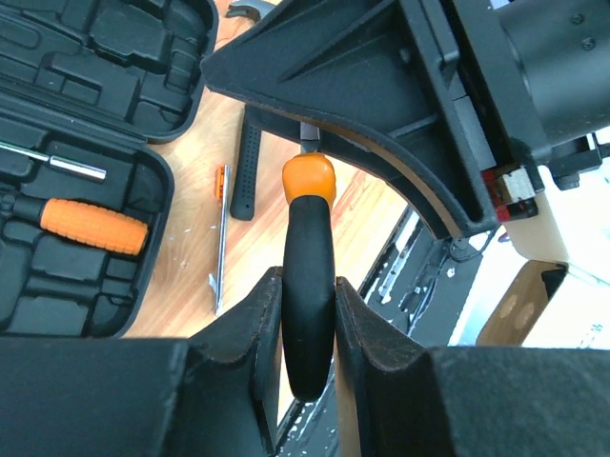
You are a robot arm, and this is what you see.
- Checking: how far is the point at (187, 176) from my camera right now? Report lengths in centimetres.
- 30.8 cm
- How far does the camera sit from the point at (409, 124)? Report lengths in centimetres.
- 12.2 cm
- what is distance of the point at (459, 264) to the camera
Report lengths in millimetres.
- 436 mm
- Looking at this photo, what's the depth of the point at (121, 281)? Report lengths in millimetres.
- 265 mm
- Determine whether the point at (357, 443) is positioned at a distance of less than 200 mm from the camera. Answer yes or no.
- Yes
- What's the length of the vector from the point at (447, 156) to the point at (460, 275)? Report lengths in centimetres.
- 35.0 cm
